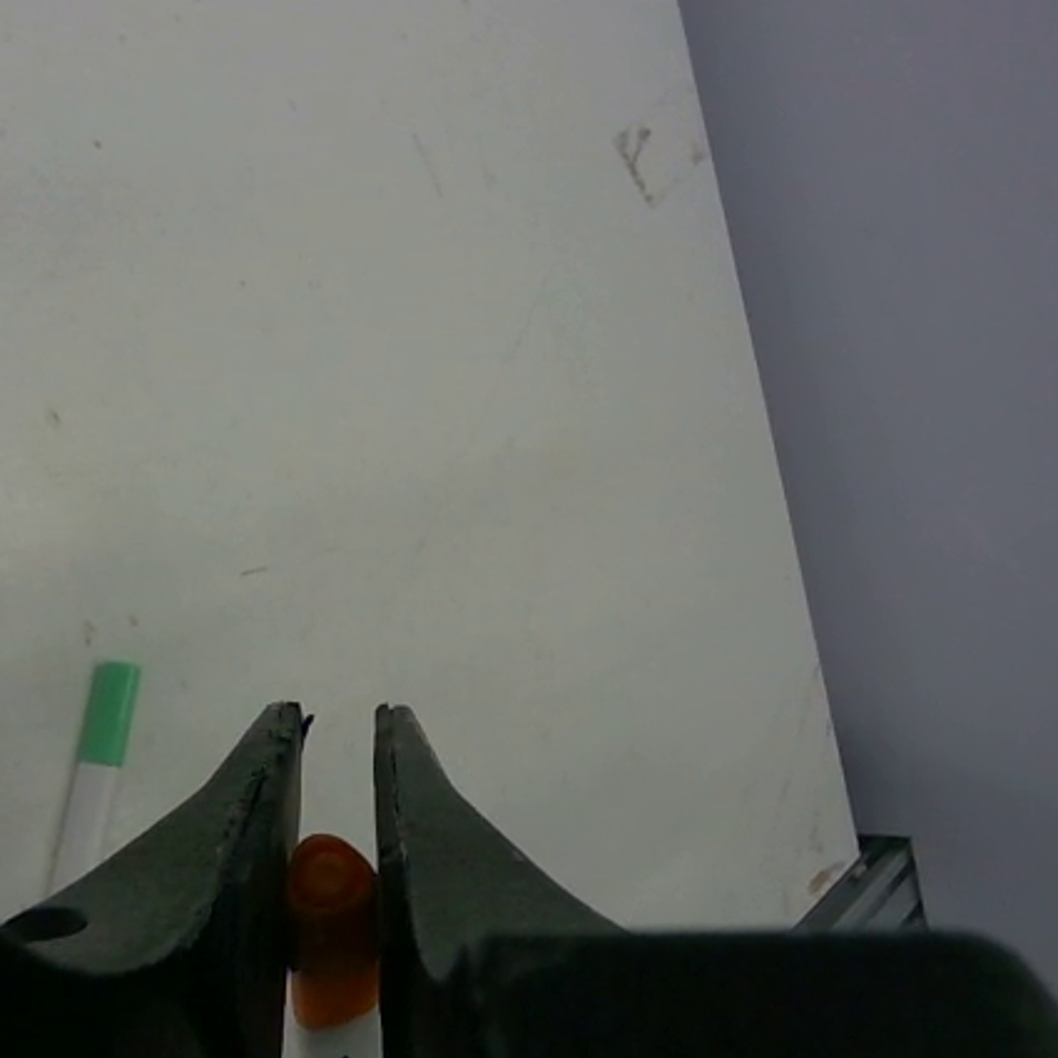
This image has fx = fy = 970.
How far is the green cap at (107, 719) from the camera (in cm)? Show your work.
Actual span: about 2.9 cm
Edges: (99, 763), (119, 663)
Span in pixels = sqrt((119 - 99)^2 + (763 - 663)^2) = 102 px
Distance = focal length * actual span / span in pixels = 970 * 2.9 / 102 = 27.6 cm
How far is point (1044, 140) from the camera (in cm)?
51.8
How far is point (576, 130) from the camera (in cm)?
49.6
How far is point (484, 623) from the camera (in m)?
0.41
